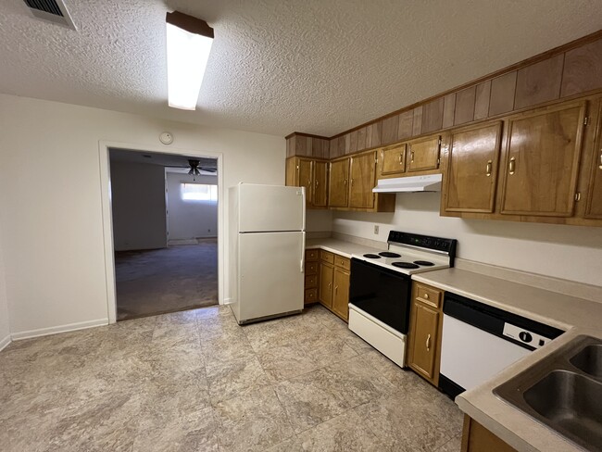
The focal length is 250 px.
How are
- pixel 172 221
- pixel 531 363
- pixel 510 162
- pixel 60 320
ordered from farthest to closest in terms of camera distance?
1. pixel 172 221
2. pixel 60 320
3. pixel 510 162
4. pixel 531 363

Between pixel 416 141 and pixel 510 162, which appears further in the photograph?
pixel 416 141

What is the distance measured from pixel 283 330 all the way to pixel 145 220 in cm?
614

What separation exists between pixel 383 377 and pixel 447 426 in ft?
1.76

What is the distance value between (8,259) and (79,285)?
63cm

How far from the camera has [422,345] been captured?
2016 millimetres

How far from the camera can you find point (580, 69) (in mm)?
1410

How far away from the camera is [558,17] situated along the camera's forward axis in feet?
4.06

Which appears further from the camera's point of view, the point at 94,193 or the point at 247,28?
the point at 94,193

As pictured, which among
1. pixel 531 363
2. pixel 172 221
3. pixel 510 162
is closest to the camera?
pixel 531 363

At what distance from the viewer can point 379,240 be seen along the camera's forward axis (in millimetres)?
3213

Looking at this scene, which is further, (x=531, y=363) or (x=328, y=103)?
(x=328, y=103)

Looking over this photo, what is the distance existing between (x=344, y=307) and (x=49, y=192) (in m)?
3.45

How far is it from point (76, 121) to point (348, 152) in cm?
309

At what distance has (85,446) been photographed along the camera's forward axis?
1.46 metres

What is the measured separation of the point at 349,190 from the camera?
128 inches

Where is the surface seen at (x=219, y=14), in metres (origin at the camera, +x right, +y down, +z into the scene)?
(-0.43, -1.12, 1.30)

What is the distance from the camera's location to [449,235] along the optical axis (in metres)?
2.39

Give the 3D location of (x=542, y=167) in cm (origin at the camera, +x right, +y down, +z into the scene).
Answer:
(152, -37, 155)

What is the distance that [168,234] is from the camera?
27.2 ft

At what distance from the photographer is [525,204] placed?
5.35 ft

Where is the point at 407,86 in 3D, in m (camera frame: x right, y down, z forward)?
(0.87, -1.14, 2.01)

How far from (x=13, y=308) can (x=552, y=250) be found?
191 inches
